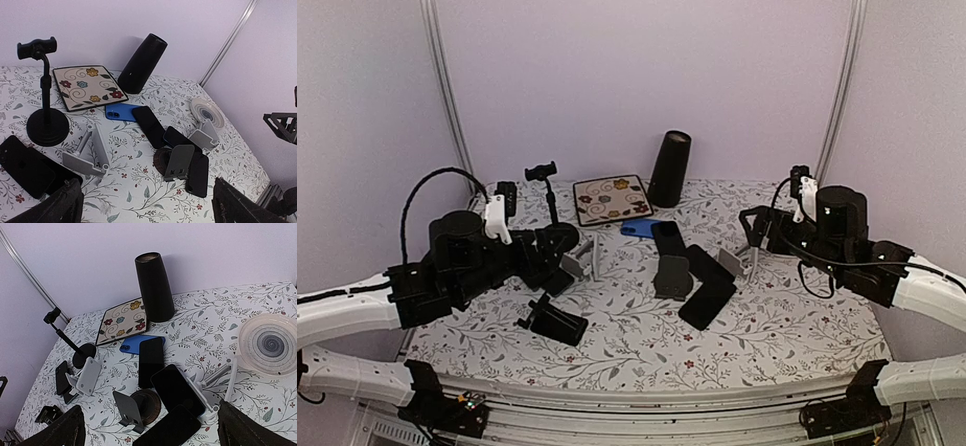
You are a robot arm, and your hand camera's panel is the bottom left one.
To line the gripper up with the pale plate at (271,344), it needs to move 12 inches to the right.
The camera is separated from the pale plate at (271,344) by 12 inches.
